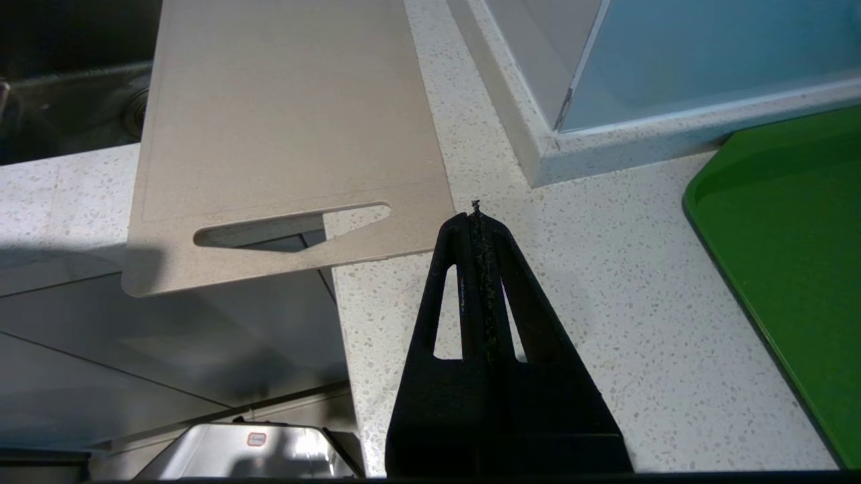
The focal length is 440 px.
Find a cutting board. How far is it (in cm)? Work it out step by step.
Location: (282, 134)
Edge pixels: (141, 148), (439, 148)
Apparent span = 439 - 141 = 298 px
Real span ≈ 25.9 cm
Depth = focal length × real span / apparent span = 440 × 25.9 / 298 = 38.2 cm
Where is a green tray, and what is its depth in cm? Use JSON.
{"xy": [788, 235], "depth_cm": 35.8}
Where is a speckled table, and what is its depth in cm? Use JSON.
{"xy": [606, 303], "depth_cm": 32.3}
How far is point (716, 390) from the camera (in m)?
0.295
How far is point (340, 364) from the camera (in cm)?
91.6
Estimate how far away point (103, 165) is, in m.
0.371
